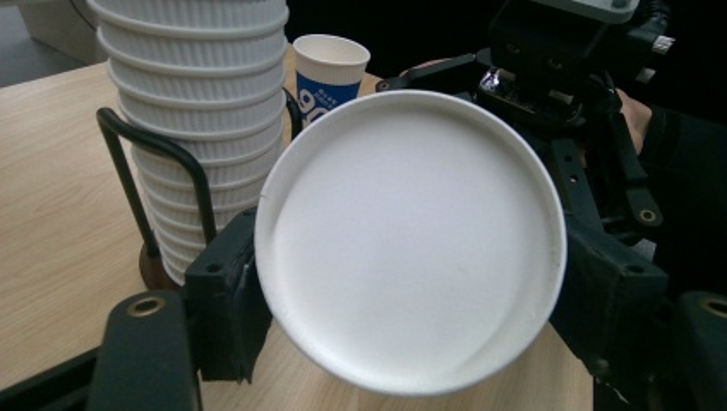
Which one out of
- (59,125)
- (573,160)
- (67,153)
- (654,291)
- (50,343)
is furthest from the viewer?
(59,125)

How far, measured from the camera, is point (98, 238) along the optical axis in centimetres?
26.9

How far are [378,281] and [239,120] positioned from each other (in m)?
0.12

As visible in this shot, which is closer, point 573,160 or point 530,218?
point 530,218

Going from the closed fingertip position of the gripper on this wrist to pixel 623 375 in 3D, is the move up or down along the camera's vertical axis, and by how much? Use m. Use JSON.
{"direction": "down", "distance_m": 0.025}

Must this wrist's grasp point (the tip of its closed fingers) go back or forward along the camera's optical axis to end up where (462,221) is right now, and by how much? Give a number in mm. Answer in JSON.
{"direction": "back", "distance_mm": 39}

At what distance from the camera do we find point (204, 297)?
0.07m

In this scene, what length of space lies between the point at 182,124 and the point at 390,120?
4.69 inches

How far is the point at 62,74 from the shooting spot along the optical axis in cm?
42.2

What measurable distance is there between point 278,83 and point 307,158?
0.12 m

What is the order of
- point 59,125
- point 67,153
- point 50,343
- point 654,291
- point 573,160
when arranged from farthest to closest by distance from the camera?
point 59,125 → point 67,153 → point 50,343 → point 573,160 → point 654,291

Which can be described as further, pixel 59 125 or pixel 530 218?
pixel 59 125

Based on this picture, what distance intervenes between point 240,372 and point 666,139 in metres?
0.26

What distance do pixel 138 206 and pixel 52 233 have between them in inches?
3.81

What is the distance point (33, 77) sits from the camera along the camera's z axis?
1447mm

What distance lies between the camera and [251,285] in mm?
78

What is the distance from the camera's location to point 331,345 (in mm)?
71

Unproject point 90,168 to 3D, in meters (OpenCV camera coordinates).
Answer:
(-0.237, -0.032, 0.319)

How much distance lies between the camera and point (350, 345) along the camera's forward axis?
0.233 feet

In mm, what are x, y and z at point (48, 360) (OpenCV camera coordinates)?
(-175, 86, 205)

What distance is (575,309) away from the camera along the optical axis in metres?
0.08

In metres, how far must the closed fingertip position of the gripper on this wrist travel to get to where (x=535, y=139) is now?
0.10

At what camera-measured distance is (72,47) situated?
156.9 centimetres

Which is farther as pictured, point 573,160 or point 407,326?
point 573,160

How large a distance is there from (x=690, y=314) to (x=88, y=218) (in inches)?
13.52

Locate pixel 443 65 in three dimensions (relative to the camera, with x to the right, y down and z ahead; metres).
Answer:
(0.042, -0.074, 0.195)

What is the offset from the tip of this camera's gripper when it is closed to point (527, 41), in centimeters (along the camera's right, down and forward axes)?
(5.3, -7.1, 2.9)
